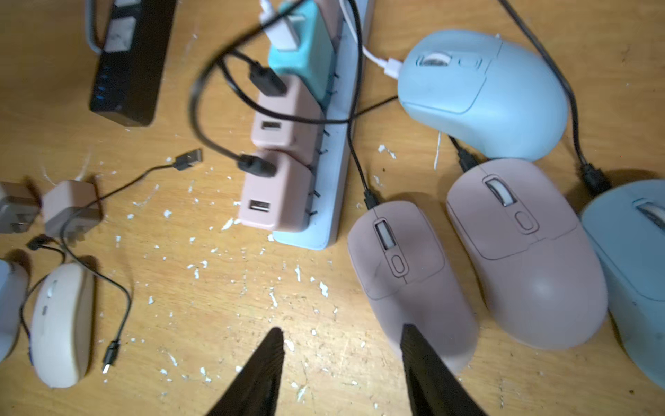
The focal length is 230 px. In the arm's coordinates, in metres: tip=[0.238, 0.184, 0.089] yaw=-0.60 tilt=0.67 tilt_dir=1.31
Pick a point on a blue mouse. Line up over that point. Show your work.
Blue mouse: pixel (479, 88)
Spot straight below the gripper: (365, 298)
Offset right in the image ≈ 0.073 m
Offset up in the image ≈ 0.120 m
Image right, in the arm's axes = (cos(yaw), sin(yaw)) = (cos(-0.60), sin(-0.60)) = (0.825, -0.565)
Image up, in the arm's axes = (-sin(yaw), cos(yaw)) = (0.565, 0.825)
Move = offset right × image right + offset up × image up = 0.073 × (0.825, -0.565) + 0.120 × (0.565, 0.825) = (0.128, 0.058) m
New position = tip + move = (0.238, 0.184) + (0.128, 0.058) = (0.366, 0.242) m
Length of the move = √(0.128² + 0.058²) = 0.141 m
Lined up already (within 0.02 m)? 0.141 ≥ 0.02, so no
